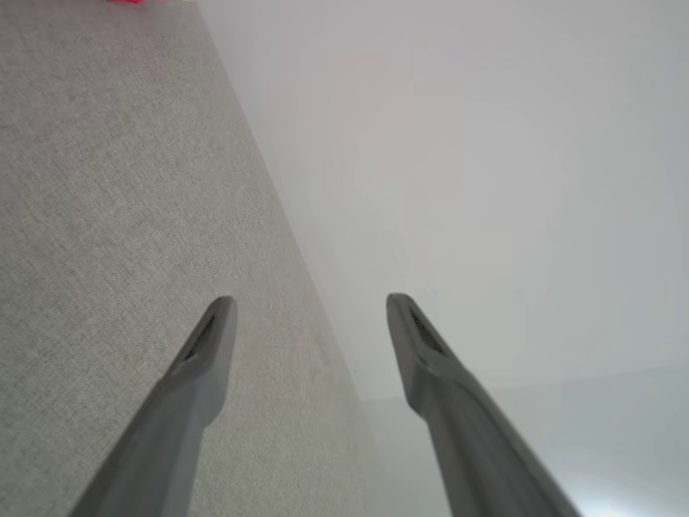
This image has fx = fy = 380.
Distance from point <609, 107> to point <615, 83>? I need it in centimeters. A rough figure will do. 3
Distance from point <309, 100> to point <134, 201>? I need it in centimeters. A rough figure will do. 38
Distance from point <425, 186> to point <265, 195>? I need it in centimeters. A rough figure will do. 31
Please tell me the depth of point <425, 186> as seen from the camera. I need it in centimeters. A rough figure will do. 59
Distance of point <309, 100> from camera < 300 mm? Nope.
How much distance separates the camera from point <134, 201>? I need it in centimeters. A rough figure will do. 19
